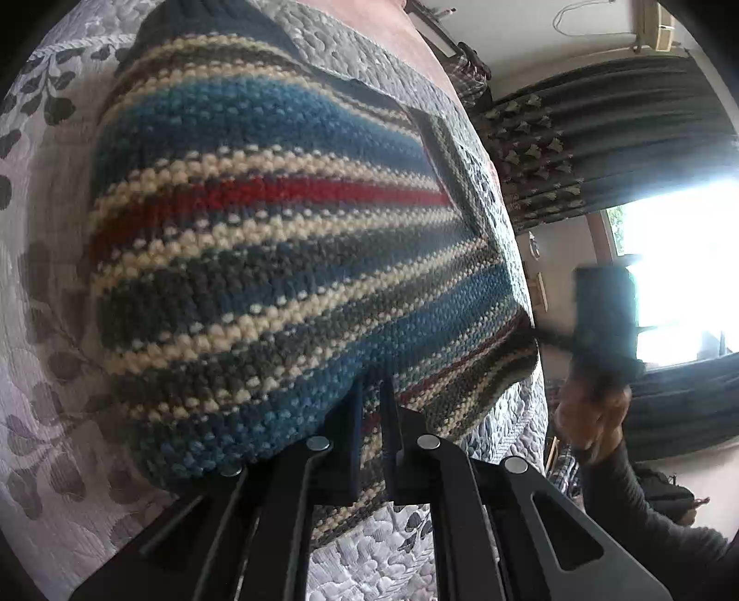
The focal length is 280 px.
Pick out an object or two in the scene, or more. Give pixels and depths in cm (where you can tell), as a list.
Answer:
- dark sleeve (647, 532)
- bright window (684, 268)
- striped knit sweater (277, 241): 8.5 cm

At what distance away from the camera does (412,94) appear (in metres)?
0.326

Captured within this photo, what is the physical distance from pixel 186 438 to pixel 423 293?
0.126 meters

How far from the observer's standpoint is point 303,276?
0.307 feet

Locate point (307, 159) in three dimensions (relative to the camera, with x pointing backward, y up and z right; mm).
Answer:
(-94, 58, -24)

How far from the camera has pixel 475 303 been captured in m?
0.178

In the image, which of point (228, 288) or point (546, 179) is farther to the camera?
point (546, 179)

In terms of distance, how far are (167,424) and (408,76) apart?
0.520m

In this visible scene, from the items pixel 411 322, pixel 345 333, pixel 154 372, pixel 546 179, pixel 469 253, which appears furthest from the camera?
pixel 546 179

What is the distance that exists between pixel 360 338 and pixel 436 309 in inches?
2.23

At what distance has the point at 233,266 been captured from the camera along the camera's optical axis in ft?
0.242

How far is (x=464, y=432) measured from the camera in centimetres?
15.9

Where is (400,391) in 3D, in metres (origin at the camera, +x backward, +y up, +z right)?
(-0.128, -0.036, 0.014)

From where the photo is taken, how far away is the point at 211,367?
70 mm

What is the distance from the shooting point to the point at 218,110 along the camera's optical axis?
6.5 cm

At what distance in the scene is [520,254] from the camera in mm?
1944

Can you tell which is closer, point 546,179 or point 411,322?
point 411,322

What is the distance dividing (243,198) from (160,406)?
0.218ft
